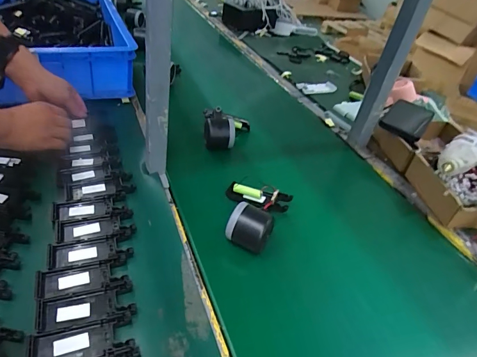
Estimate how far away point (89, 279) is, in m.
0.426
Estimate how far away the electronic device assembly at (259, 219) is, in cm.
54.7
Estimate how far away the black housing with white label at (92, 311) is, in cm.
40.3
